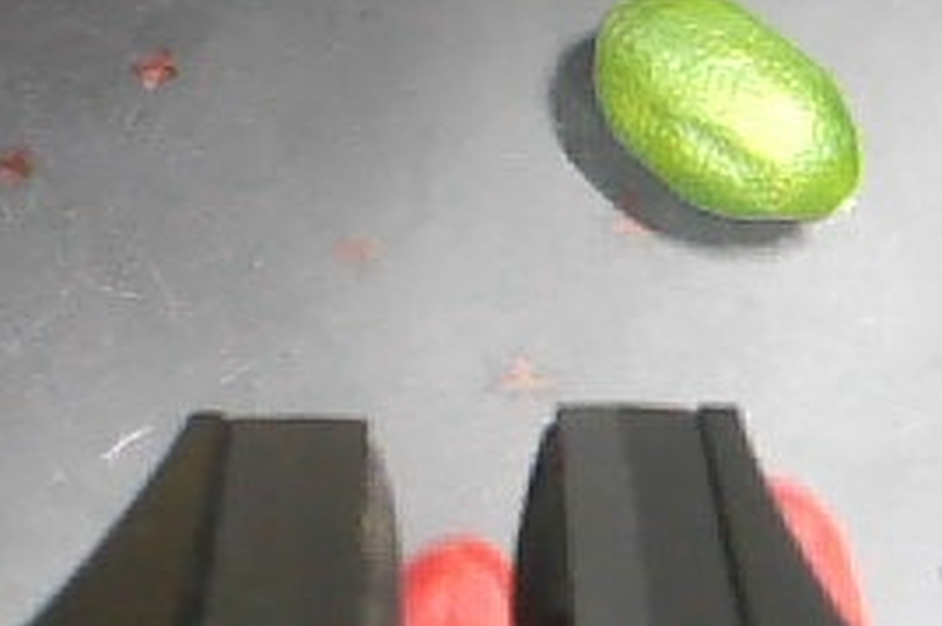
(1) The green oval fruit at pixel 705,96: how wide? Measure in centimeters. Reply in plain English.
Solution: The width across the green oval fruit at pixel 705,96 works out to 5.1 centimeters.
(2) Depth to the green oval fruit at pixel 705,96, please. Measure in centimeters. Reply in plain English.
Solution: The distance between the lens and the green oval fruit at pixel 705,96 is 46.4 centimeters.
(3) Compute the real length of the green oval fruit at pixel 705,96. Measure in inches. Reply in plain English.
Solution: The maximum extent of the green oval fruit at pixel 705,96 is roughly 3.2 inches.
